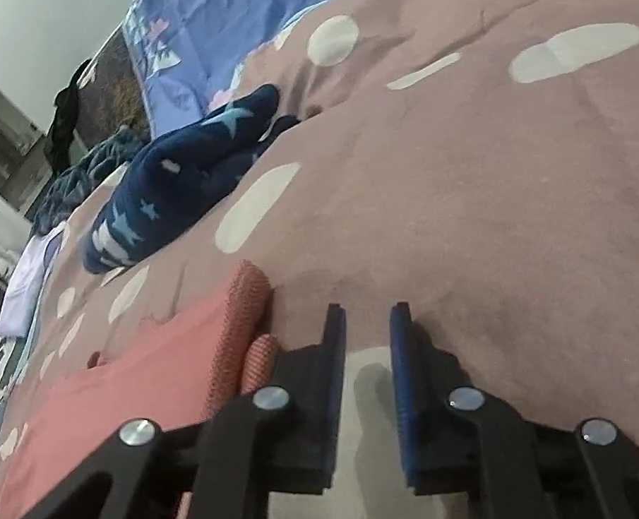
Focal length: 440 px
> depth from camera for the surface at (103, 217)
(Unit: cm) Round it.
That's 54 cm.
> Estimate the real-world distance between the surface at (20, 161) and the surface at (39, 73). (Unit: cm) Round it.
It's about 240 cm.
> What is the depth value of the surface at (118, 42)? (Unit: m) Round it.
Close to 1.11 m.
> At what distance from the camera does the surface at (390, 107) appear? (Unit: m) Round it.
The depth is 0.23 m.
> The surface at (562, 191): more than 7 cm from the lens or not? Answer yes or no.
Yes.
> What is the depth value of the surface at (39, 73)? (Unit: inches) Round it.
It's about 58 in away.
